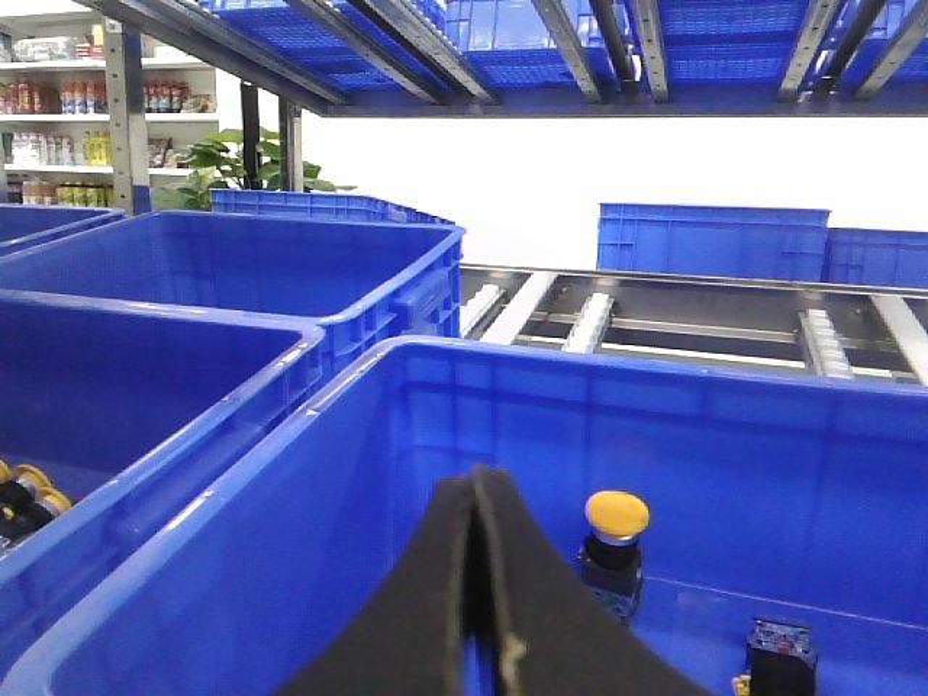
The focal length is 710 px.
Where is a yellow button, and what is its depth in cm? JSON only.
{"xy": [616, 514], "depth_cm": 43.8}
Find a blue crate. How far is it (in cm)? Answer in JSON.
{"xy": [785, 485], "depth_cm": 44.0}
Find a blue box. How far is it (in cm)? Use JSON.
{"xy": [743, 242], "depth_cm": 143.7}
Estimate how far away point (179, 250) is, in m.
0.91
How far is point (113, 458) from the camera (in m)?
0.61
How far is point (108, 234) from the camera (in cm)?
84.7
